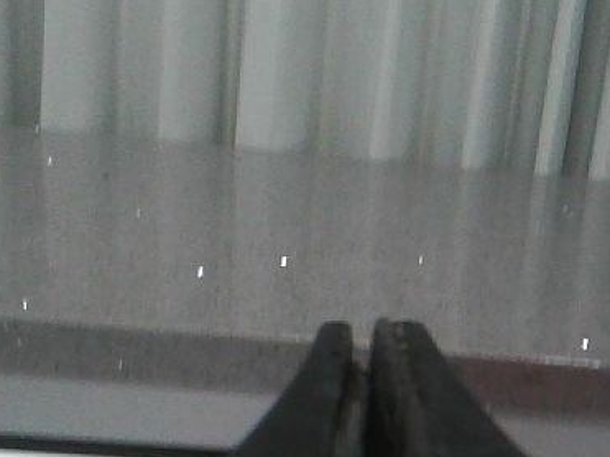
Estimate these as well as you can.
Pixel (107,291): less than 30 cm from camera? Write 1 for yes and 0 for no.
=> 0
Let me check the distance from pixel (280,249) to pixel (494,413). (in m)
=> 0.261 m
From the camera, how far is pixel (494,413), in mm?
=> 556 mm
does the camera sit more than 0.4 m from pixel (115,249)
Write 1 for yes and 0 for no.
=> 1
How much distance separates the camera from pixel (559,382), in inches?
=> 21.5 in
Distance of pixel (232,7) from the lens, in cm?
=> 113.8 cm
